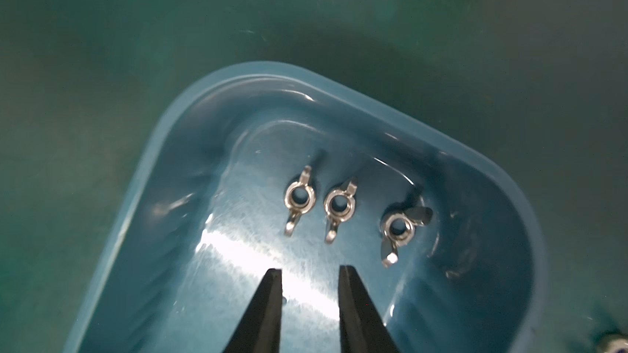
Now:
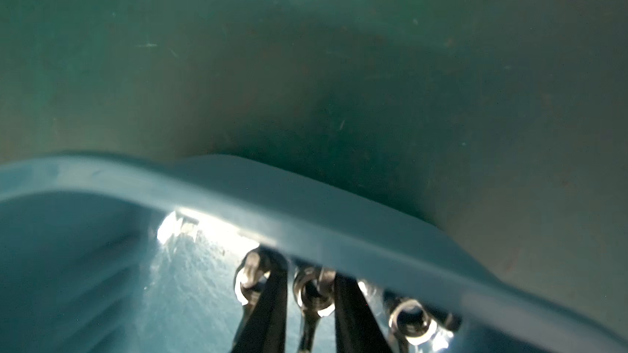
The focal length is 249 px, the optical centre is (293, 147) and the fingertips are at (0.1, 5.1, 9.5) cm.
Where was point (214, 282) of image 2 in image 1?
[266, 196]
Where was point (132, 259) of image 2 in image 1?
[216, 169]
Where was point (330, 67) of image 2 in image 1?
[362, 62]
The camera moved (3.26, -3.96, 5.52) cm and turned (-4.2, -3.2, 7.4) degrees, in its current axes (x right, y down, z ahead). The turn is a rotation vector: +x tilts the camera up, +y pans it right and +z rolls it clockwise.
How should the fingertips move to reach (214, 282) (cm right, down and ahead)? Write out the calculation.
In image 1: (266, 196)
Lens distortion: small
Without the rotation = (266, 196) rotated by (4.2, 3.2, -7.4) degrees = (285, 179)
Disparity in y = 179 - 282 = -103 px
Pixels from centre = 179 - 147 = 32 px
Depth = (focal length * move down - pixels from centre * move ahead) / disparity = (249 * (-3.96) - 32 * 5.52) / (-103) = (-986.04 - 176.64) / (-103) = -1162.68 / (-103) = 11.3 cm
Right of the camera ≈ -3.6 cm
Down from the camera ≈ 5.7 cm
From the fingertips = (right, down, depth) - fingertips = (-3.6, 5.7, 11.3) - (0.1, 5.1, 9.5) = (-3.7, 0.6, 1.8) cm
Between the fingers? maybe
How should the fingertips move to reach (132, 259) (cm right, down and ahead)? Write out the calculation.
In image 1: (216, 169)
Lens distortion: small
Without the rotation = (216, 169) rotated by (4.2, 3.2, -7.4) degrees = (234, 159)
Disparity in x = 234 - 132 = 102 px
Pixels from centre = 234 - 293 = -59 px
Depth = (focal length * move right - pixels from centre * move ahead) / disparity = (249 * 3.26 - (-59) * 5.52) / 102 = (811.74 - (-325.68)) / 102 = 1137.42 / 102 = 11.2 cm
Right of the camera ≈ -7.2 cm
Down from the camera ≈ 4.7 cm
From the fingertips = (right, down, depth) - fingertips = (-7.2, 4.7, 11.2) - (0.1, 5.1, 9.5) = (-7.3, -0.4, 1.7) cm
Between the fingers? no
